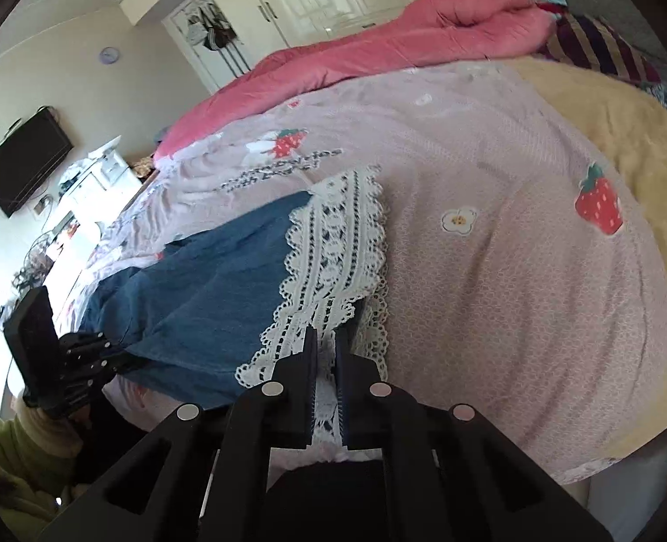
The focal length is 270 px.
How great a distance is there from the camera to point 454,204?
0.197 m

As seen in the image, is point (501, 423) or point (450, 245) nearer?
point (501, 423)

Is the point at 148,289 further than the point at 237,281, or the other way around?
the point at 148,289

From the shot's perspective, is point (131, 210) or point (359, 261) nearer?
point (359, 261)

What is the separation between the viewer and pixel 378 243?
0.604 ft

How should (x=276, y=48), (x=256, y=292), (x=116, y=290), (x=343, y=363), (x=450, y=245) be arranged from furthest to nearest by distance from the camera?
(x=276, y=48)
(x=116, y=290)
(x=256, y=292)
(x=450, y=245)
(x=343, y=363)

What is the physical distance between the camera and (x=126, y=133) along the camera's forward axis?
1700mm

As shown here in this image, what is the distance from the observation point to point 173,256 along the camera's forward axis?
0.999 feet

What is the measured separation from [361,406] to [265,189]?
0.353 m

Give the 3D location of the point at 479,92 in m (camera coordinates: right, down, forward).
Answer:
(0.226, -0.271, 0.304)

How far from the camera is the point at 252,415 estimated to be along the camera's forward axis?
6.4 cm

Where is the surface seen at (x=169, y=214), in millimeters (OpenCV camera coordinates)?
(-360, -123, 512)

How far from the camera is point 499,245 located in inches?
6.21

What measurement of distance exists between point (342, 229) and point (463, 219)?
0.092m

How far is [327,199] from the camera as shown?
0.709 feet

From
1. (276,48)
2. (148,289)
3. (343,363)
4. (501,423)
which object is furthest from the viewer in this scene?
(276,48)

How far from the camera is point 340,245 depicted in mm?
189

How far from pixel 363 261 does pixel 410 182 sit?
4.42 inches

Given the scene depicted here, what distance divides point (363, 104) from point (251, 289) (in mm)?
401

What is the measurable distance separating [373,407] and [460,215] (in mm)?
164

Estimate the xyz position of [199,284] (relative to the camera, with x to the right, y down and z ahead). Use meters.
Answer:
(-0.143, 0.015, 0.266)

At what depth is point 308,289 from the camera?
0.182 meters

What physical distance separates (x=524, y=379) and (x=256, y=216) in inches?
10.77
